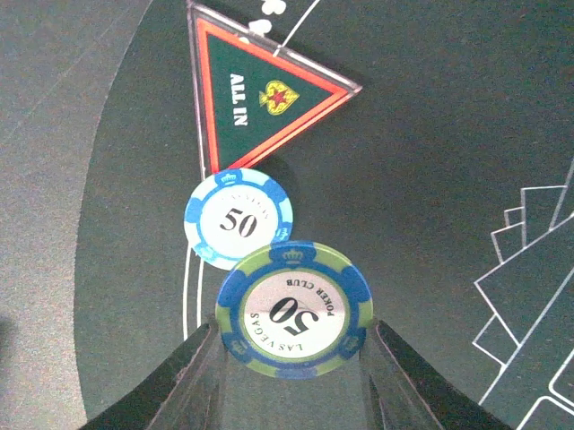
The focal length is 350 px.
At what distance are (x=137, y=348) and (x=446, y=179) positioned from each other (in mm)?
142

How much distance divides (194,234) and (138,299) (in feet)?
0.127

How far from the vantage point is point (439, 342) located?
5.68 inches

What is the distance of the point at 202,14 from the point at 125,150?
0.059 metres

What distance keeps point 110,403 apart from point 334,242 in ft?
0.374

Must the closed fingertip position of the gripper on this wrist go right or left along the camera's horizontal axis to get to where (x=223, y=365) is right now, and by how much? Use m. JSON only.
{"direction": "left", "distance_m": 0.018}

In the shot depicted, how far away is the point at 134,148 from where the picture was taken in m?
0.135

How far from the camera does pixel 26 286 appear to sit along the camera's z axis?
0.141 meters

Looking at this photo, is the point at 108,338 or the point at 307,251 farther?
the point at 108,338

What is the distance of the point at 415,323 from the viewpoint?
0.143 m

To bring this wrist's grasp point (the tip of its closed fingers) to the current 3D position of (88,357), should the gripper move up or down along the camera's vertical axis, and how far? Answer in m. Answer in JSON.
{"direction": "down", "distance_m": 0.025}

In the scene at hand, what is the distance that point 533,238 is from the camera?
141mm

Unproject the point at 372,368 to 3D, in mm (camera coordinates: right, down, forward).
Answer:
(21, 36, 83)

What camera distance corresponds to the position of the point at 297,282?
9.0 centimetres

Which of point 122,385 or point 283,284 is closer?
point 283,284

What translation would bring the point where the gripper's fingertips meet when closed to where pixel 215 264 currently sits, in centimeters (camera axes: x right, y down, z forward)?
(-2.8, -1.5, 3.6)

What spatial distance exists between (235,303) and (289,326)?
0.050 ft

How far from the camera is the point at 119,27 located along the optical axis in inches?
5.21

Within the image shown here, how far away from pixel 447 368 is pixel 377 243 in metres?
0.062

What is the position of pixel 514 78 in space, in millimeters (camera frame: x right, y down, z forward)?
(90, -54, 135)

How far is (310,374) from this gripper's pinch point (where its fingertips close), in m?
0.010

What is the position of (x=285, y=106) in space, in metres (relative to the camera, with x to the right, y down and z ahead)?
(0.001, -0.042, 0.133)

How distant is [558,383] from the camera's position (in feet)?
0.483

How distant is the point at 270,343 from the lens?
0.092 metres
